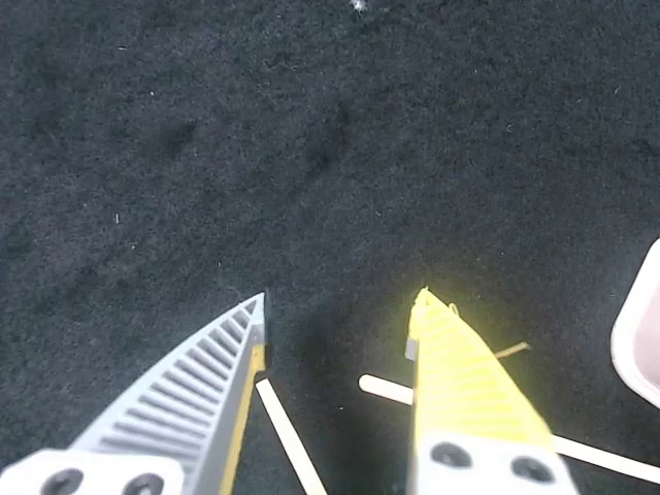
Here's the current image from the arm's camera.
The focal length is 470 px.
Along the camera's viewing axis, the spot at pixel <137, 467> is 6.8 cm out.
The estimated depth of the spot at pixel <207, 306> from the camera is 16.0 cm.
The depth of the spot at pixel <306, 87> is 18.1 cm.
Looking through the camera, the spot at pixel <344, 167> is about 17.7 cm away.
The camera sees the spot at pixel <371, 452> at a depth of 15.9 cm.
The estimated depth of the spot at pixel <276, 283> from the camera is 16.5 cm.
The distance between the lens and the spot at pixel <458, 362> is 10.4 cm.
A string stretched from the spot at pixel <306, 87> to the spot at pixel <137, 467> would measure 14.7 cm.
